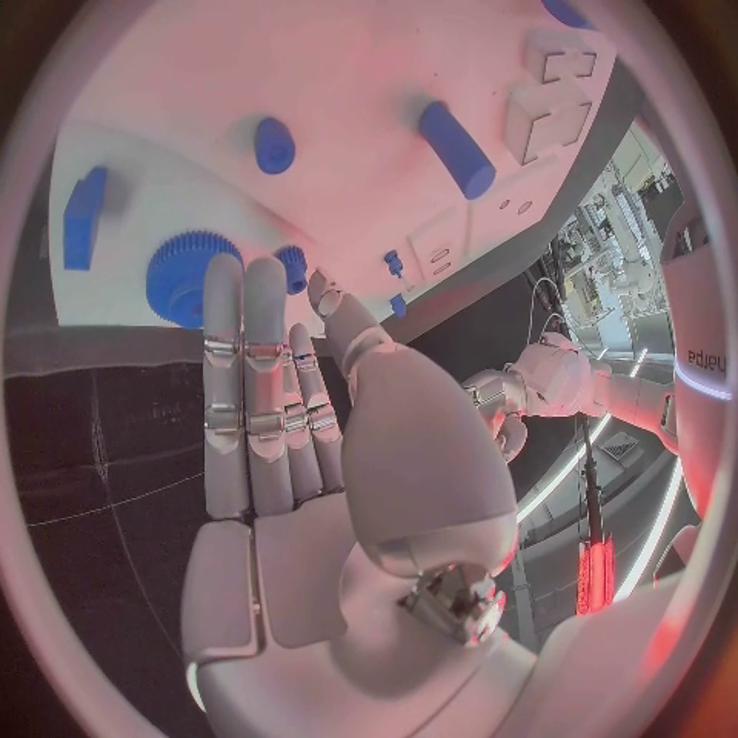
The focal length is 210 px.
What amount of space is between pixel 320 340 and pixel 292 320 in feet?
0.322

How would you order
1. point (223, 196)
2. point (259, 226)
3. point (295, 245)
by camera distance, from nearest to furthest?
point (223, 196) → point (259, 226) → point (295, 245)

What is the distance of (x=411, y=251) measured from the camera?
0.195 meters

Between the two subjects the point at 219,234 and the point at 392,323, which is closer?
the point at 219,234

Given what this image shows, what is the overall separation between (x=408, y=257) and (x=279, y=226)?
5.59 inches

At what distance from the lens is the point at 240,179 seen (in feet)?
0.197

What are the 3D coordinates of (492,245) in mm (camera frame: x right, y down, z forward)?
(195, -148, 252)

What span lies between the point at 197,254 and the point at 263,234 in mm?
39

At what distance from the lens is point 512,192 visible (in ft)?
0.463

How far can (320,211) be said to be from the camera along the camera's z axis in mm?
97

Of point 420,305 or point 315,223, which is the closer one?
point 315,223

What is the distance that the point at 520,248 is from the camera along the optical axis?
0.318 metres

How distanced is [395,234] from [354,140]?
10.1 cm

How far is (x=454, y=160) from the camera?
0.204 ft

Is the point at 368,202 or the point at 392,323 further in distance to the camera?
the point at 392,323

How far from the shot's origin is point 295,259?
12.4 centimetres

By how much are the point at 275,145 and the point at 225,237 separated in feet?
0.214

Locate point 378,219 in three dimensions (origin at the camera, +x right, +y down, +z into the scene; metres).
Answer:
(0.012, -0.081, 0.126)

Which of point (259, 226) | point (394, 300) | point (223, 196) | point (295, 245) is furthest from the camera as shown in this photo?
point (394, 300)

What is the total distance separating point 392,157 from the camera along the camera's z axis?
0.081 metres

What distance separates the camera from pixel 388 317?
1.198ft

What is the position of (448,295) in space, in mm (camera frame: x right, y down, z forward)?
(187, -127, 415)

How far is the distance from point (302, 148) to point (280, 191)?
0.77 inches
